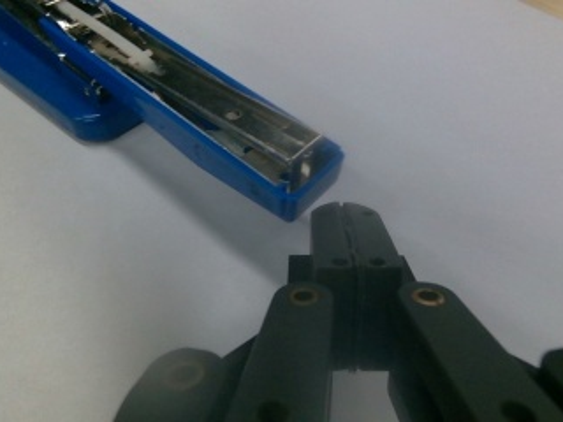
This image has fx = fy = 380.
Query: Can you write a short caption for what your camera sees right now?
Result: A black gripper reaches toward a blue stapler on a white surface.
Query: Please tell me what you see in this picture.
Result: I see an opened blue stapler with its metal parts exposed, lying on a plain white surface in front of my dark gripper fingers.
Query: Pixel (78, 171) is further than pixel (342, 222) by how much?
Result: 46 millimetres
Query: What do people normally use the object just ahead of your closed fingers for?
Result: It is normally used to fasten sheets of paper together with staples.
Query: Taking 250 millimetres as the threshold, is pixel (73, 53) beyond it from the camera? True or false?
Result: false
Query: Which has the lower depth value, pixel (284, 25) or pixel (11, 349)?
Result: pixel (11, 349)
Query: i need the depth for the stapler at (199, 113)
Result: 111 millimetres
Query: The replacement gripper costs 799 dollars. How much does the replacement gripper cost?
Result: 799 dollars
